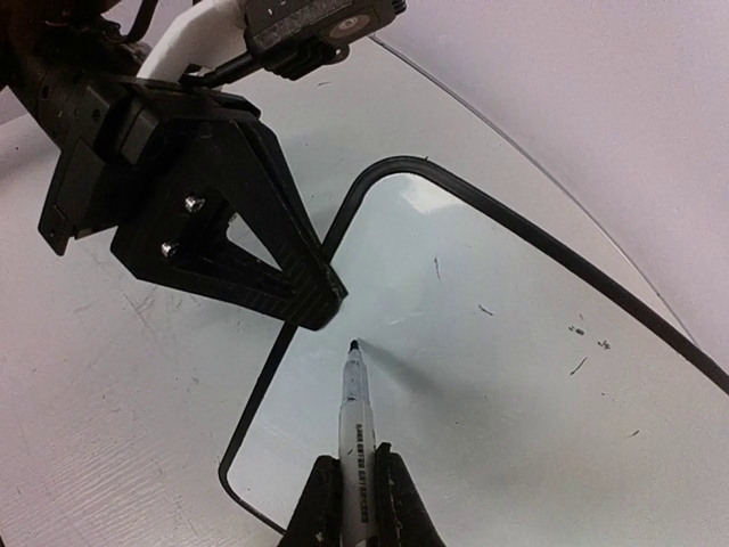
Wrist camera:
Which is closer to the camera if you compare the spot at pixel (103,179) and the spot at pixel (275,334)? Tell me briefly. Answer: The spot at pixel (103,179), it seems.
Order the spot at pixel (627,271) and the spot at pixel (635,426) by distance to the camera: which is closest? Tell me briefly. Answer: The spot at pixel (635,426), I think.
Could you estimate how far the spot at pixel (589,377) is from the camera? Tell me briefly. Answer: Around 4.6 inches.
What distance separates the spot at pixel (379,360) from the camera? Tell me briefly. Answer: Around 5.9 inches.
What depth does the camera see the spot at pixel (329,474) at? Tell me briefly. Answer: About 3.1 inches from the camera.
